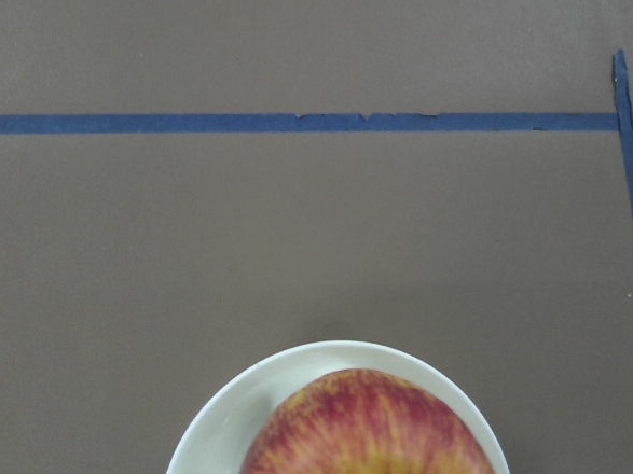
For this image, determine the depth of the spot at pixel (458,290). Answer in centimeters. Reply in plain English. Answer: Looks like 23.2 cm.
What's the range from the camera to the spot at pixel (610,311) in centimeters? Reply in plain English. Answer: About 23.2 cm from the camera.
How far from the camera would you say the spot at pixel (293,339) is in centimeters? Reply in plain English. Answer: About 22.5 cm.
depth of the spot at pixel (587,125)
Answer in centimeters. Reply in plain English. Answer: Looks like 25.2 cm.
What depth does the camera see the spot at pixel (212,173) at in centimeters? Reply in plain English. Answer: I'd say 24.0 cm.
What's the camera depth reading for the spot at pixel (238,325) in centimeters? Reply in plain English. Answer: The camera is 22.5 cm from the spot at pixel (238,325).
